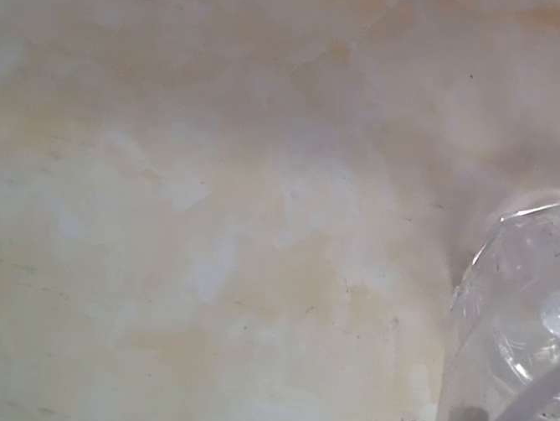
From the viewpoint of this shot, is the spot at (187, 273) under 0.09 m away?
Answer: Nope
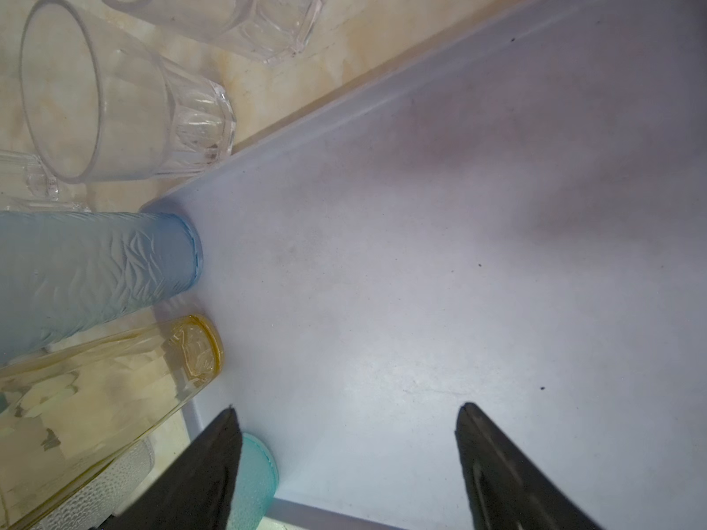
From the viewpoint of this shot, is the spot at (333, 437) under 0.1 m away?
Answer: Nope
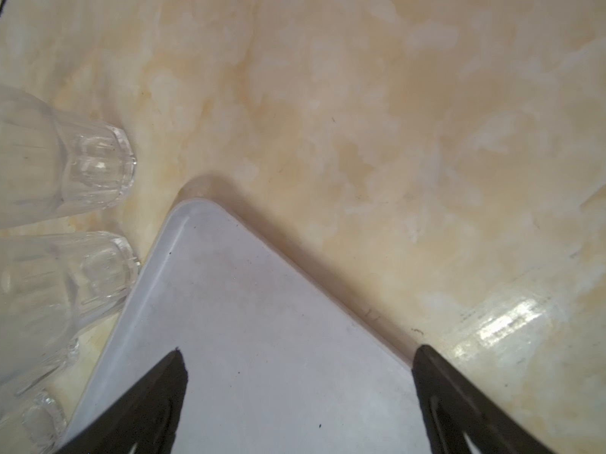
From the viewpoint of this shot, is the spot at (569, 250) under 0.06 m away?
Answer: Nope
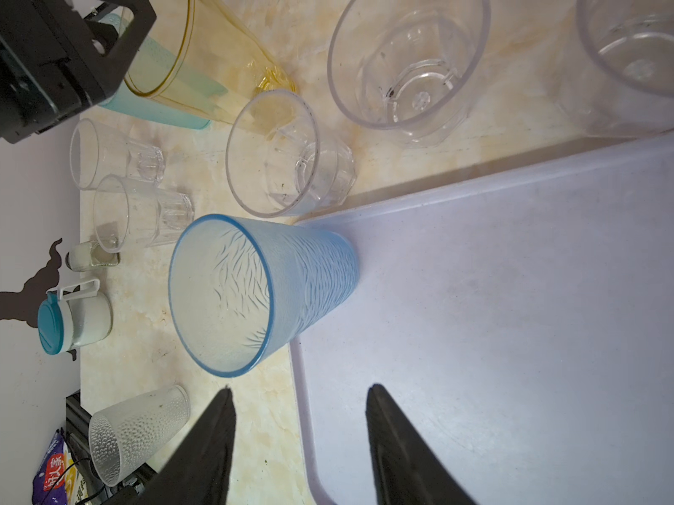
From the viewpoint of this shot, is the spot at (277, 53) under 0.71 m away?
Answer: Yep
